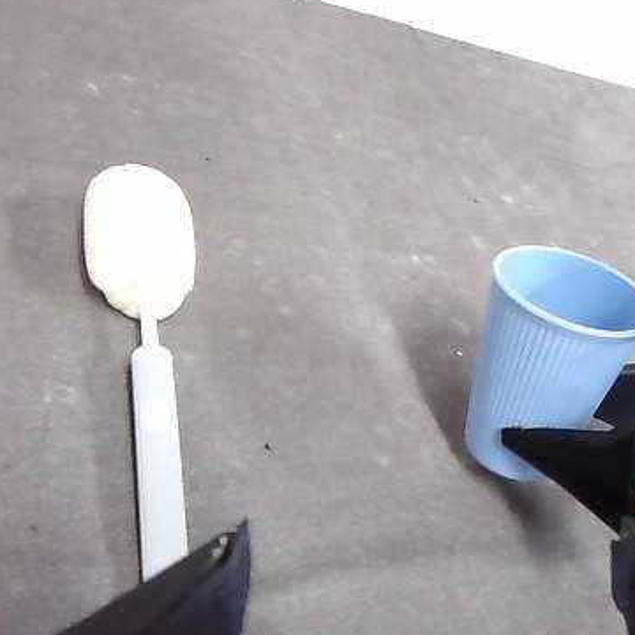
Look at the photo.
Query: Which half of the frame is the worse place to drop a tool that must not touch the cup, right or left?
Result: right
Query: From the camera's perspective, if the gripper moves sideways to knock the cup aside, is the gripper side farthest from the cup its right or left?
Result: left
